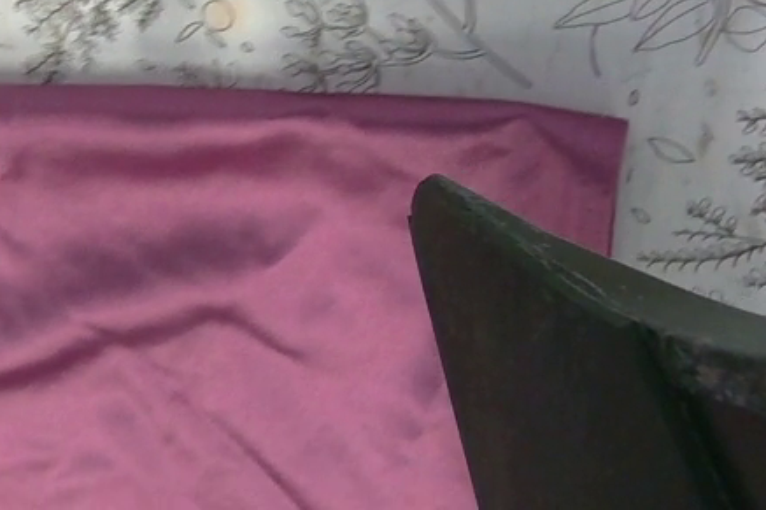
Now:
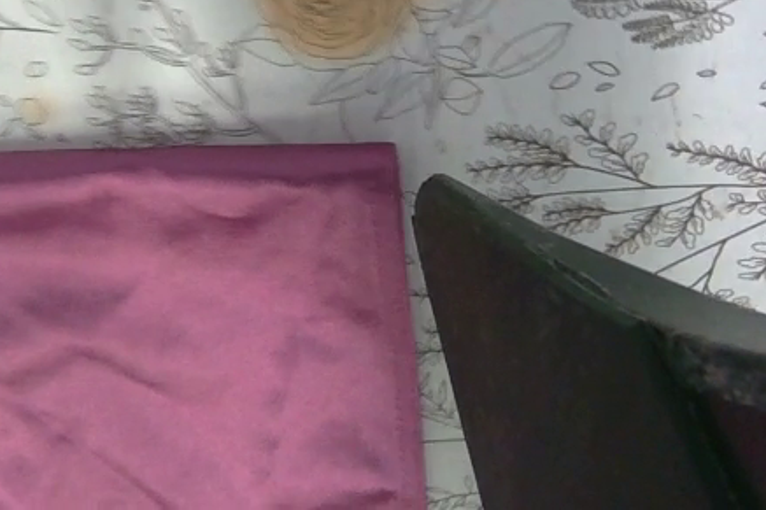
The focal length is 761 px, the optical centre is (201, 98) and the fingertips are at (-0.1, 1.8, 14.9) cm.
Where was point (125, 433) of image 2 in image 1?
[249, 401]
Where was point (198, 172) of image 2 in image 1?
[393, 122]
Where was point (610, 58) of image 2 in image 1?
out of view
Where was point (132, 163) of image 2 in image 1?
[318, 108]
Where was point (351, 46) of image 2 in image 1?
out of view
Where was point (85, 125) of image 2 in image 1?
[277, 34]
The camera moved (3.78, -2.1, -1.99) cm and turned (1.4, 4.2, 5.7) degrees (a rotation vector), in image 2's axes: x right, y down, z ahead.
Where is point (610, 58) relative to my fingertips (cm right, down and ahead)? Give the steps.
In image 1: out of view, so can't triangulate
Depth by eye ≈ 17.3 cm
Right of the camera = (x - centre x) · depth / focal length = (610 - 201) · 17.3 / 761 = 9.3 cm
Down from the camera = (y - centre y) · depth / focal length = (58 - 98) · 17.3 / 761 = -0.9 cm
From the fingertips = (right, down, depth) - fingertips = (9.3, -0.9, 17.3) - (-0.1, 1.8, 14.9) = (9.4, -2.7, 2.4) cm
Between the fingers? no
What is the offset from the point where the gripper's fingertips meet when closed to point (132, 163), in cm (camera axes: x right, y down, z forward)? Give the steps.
In image 1: (318, 108)
Lens distortion: small
Without the rotation = (318, 108) rotated by (-1.4, -4.2, -5.7) degrees = (263, 118)
Disparity in x = 263 - 132 = 131 px
Pixels from centre = 263 - 201 = 62 px
Depth = (focal length · move right - pixels from centre · move ahead) / disparity = (761 · 3.78 - 62 · (-1.99)) / 131 = (2876.58 - (-123.38)) / 131 = 2999.96 / 131 = 22.9 cm
Right of the camera = (x - centre x) · depth / focal length = (132 - 201) · 22.9 / 761 = -2.1 cm
Down from the camera = (y - centre y) · depth / focal length = (163 - 98) · 22.9 / 761 = 2.0 cm
From the fingertips = (right, down, depth) - fingertips = (-2.1, 2.0, 22.9) - (-0.1, 1.8, 14.9) = (-2.0, 0.2, 8.0) cm
Between the fingers? no
